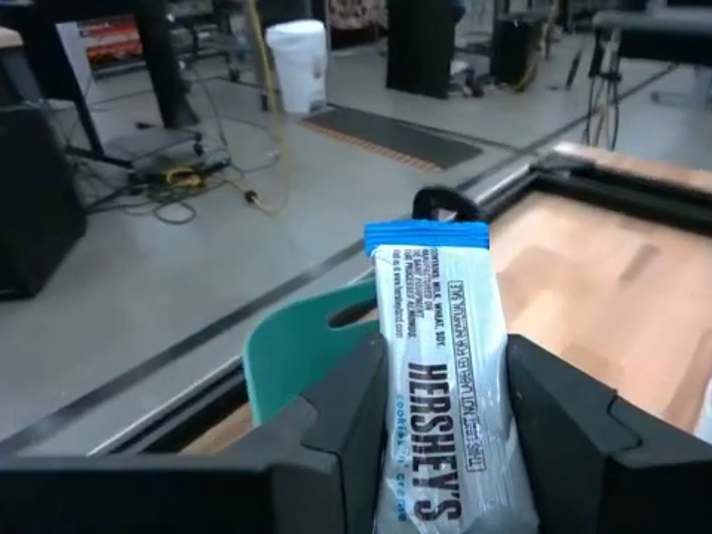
1. depth from camera for the spot at (565, 249)
Answer in metres.
0.44 m
2. What depth does the camera see the spot at (371, 143) at (metres)?
3.24 m
3. Answer this for the image: the spot at (374, 177) closer to the camera than the spot at (264, 54)? True or false?
true
4. How far does the camera sit from the spot at (37, 267) (metres)?
2.03 m
